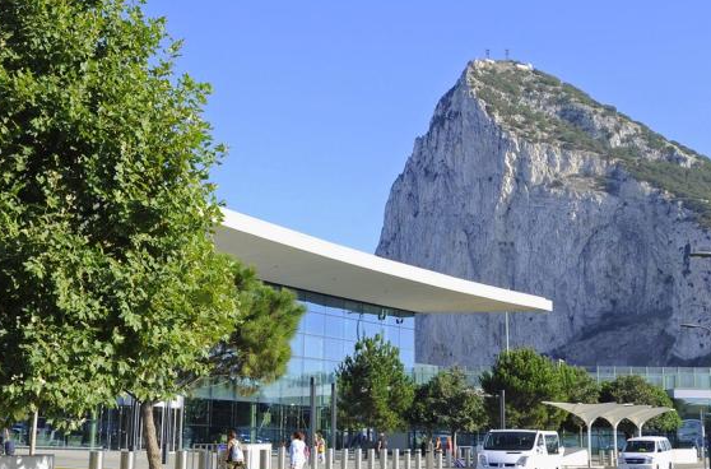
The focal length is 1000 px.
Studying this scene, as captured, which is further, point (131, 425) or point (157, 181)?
point (131, 425)

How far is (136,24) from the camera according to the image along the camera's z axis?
1548 cm

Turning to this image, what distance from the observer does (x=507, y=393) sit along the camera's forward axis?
62026 mm

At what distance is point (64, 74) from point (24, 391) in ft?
14.8

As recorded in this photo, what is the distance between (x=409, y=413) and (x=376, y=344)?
7.11 metres

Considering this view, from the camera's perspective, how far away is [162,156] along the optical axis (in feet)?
48.7

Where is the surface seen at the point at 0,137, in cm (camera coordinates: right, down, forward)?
(-496, -136, 1376)

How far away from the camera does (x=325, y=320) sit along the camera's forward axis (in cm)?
5736

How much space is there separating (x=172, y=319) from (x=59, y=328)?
1.95 m

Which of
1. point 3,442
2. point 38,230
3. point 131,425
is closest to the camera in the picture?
point 38,230

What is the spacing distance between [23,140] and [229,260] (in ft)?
14.7

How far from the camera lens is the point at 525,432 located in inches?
1406

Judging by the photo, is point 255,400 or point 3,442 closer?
point 3,442

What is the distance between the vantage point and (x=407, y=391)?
185 feet

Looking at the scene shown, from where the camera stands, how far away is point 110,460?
4665cm

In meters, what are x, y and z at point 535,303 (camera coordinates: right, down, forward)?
(11.06, 4.25, 61.84)

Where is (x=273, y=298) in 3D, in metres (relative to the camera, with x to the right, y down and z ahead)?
(-3.09, 2.41, 37.49)

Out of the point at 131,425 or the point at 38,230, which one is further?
the point at 131,425

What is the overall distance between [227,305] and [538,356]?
49.8 meters

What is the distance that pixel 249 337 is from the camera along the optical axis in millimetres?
36096

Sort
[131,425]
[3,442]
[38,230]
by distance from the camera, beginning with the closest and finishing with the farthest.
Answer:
1. [38,230]
2. [3,442]
3. [131,425]

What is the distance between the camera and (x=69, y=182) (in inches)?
565

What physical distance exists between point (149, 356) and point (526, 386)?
161 feet
